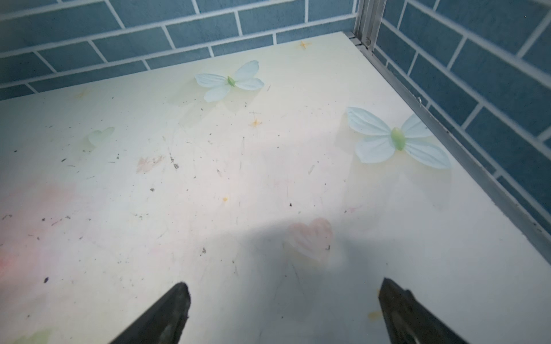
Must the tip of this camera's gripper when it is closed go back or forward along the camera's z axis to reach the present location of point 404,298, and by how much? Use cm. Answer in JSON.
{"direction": "back", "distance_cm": 1.9}

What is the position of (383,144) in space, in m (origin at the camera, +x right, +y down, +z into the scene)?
(0.113, -0.033, 0.207)

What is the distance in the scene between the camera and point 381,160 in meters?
0.20

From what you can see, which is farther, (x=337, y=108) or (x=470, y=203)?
(x=337, y=108)

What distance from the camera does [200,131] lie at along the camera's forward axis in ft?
0.80

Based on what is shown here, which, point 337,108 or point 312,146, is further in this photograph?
point 337,108

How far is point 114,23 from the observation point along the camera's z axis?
320 mm

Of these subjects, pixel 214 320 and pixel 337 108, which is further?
pixel 337 108

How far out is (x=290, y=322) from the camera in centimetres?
12.9

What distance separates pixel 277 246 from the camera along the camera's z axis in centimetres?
15.7

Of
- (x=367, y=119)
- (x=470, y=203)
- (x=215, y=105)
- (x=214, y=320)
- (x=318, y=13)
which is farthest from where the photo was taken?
(x=318, y=13)

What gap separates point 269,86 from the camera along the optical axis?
0.933ft

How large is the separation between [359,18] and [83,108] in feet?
1.60

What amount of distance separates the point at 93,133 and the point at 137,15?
201mm

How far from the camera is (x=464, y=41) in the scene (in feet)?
0.78

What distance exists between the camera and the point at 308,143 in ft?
0.71

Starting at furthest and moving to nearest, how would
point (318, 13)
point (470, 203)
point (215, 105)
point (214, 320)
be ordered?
point (318, 13)
point (215, 105)
point (470, 203)
point (214, 320)

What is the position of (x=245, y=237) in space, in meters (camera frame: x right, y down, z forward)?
(-0.027, 0.047, 0.163)

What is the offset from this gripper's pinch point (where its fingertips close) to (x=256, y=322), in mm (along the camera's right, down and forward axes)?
(-15, 40, 36)

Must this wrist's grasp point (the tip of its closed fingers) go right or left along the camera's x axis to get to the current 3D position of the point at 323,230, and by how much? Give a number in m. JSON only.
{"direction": "right", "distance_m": 0.037}

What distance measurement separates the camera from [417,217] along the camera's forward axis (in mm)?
162

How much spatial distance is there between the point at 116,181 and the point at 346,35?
1.432ft

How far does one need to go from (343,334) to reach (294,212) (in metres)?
0.09

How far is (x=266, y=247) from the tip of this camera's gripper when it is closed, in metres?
0.06

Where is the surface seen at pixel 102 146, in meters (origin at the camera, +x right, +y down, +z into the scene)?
(-0.222, -0.038, 0.244)

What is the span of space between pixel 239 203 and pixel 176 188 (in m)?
0.07

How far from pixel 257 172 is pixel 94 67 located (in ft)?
1.34
